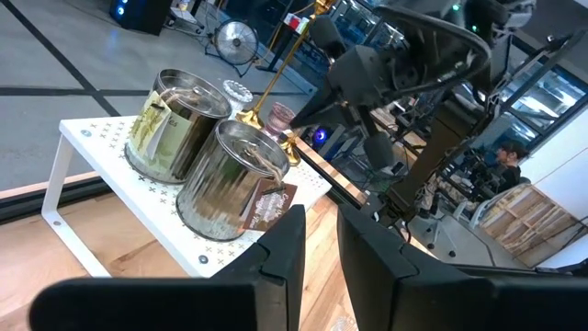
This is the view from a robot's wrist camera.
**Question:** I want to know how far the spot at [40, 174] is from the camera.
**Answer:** 1463 millimeters.

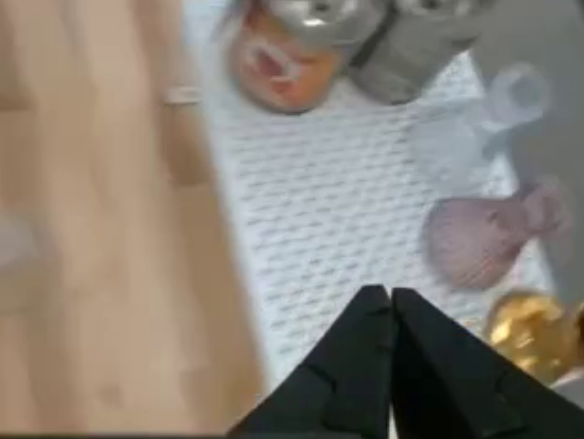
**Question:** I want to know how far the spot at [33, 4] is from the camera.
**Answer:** 545 millimeters.

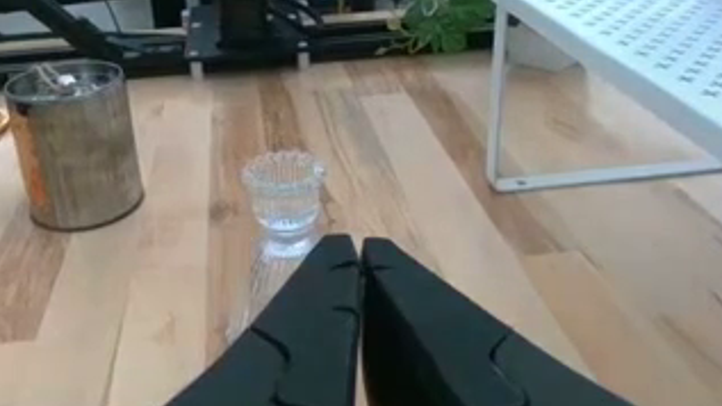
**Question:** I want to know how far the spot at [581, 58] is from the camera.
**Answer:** 348 millimeters.

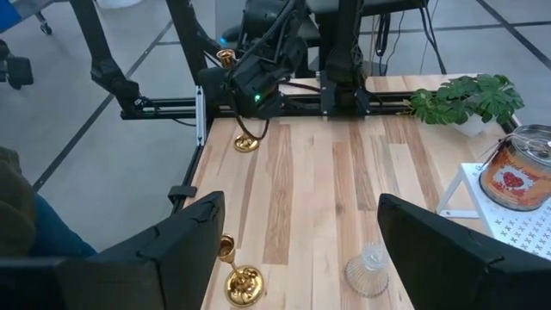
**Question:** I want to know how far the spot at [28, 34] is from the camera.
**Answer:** 3615 millimeters.

